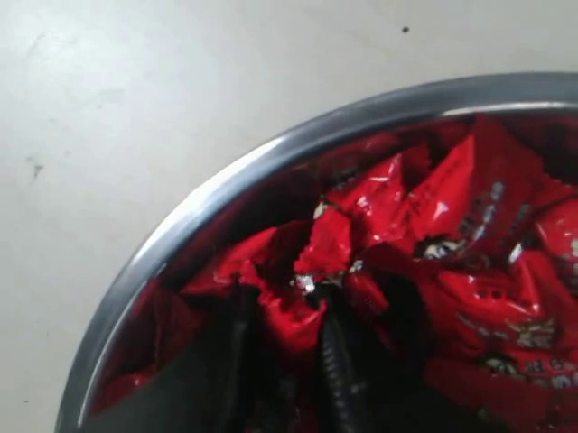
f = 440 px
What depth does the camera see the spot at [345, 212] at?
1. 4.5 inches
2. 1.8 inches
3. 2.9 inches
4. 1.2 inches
1. 4.5 inches

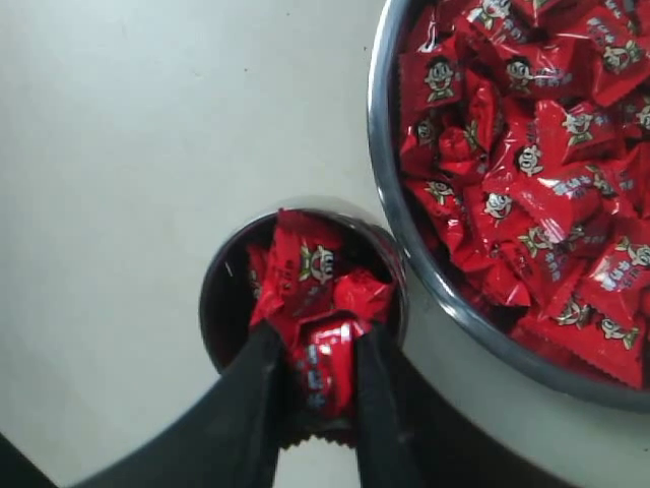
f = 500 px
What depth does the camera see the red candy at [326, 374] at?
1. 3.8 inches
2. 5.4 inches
1. 3.8 inches

